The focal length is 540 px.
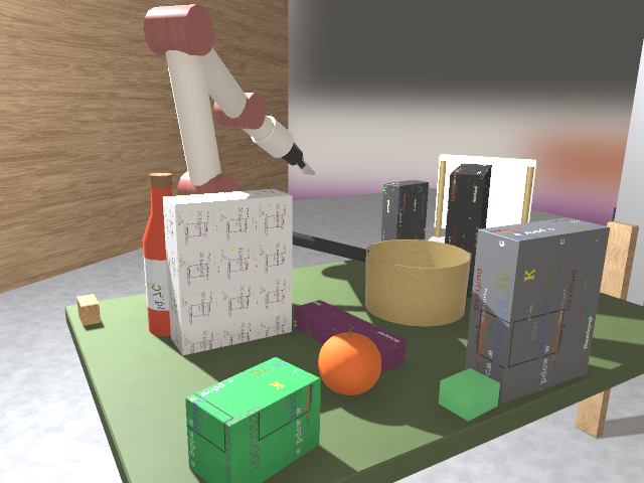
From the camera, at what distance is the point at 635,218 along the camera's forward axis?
7.406 ft

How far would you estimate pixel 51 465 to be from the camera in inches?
64.02

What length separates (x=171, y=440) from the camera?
0.54 m

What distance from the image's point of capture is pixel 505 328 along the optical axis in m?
0.60

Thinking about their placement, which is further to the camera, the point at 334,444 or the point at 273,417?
the point at 334,444

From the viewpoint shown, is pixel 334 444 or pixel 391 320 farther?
pixel 391 320

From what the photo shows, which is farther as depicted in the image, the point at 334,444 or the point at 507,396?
the point at 507,396

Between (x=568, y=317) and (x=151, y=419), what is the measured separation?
493 millimetres

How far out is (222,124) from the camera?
3.451 feet

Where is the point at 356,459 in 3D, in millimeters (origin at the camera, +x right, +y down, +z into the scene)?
(34, 211, 520)

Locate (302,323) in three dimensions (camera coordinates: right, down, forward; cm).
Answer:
(-2.9, 12.1, 79.3)

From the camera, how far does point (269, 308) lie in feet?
2.53

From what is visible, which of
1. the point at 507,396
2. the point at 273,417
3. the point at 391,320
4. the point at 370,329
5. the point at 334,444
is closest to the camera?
the point at 273,417

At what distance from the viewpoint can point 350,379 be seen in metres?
0.60

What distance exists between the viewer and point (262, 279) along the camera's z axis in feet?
2.47

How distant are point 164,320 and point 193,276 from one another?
11.4 cm

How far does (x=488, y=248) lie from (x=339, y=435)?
0.863 ft

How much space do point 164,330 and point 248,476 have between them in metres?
0.35

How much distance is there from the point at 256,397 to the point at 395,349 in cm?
25.8

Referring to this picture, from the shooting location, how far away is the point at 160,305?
765 millimetres

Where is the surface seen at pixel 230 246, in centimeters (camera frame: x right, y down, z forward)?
(-12.2, 0.6, 71.8)

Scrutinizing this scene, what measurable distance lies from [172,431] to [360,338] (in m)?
0.23

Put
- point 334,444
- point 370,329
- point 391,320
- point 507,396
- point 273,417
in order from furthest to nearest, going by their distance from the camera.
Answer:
1. point 391,320
2. point 370,329
3. point 507,396
4. point 334,444
5. point 273,417
